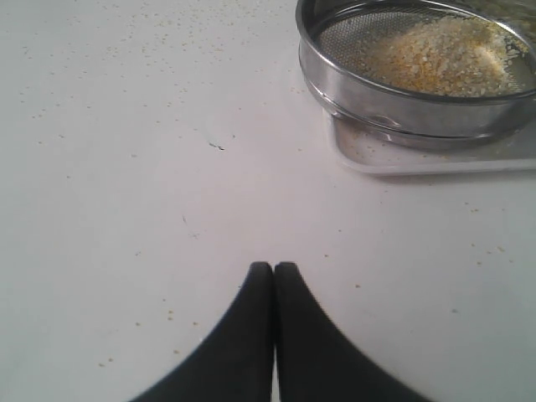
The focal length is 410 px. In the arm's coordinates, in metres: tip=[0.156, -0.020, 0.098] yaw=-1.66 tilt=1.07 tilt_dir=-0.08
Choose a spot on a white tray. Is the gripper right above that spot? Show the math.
White tray: at (360, 151)
Going straight down, the gripper lands at: (273, 394)
Offset right in the image ~ 0.067 m
Offset up in the image ~ 0.165 m
Image right, in the arm's axes = (cos(yaw), sin(yaw)) = (cos(-1.66), sin(-1.66)) = (-0.089, -0.996)
Image up, in the arm's axes = (-sin(yaw), cos(yaw)) = (0.996, -0.089)
Move = offset right * image right + offset up * image up = 0.067 * (-0.089, -0.996) + 0.165 * (0.996, -0.089) = (0.158, -0.081) m
Target = tip + move = (0.156, -0.020) + (0.158, -0.081) = (0.314, -0.101) m
Length of the move = sqrt(0.158**2 + (-0.081)**2) = 0.178 m
Lined up (within 0.02 m)? 0.178 >= 0.02, so no
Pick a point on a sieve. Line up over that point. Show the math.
Sieve: at (337, 28)
Going straight down, the gripper lands at: (273, 394)
Offset right in the image ~ 0.062 m
Offset up in the image ~ 0.304 m
Image right, in the arm's axes = (cos(yaw), sin(yaw)) = (cos(-1.66), sin(-1.66)) = (-0.089, -0.996)
Image up, in the arm's axes = (-sin(yaw), cos(yaw)) = (0.996, -0.089)
Move = offset right * image right + offset up * image up = 0.062 * (-0.089, -0.996) + 0.304 * (0.996, -0.089) = (0.297, -0.089) m
Target = tip + move = (0.156, -0.020) + (0.297, -0.089) = (0.453, -0.109) m
Length of the move = sqrt(0.297**2 + (-0.089)**2) = 0.310 m
Already lined up (within 0.02 m)? 0.310 >= 0.02, so no
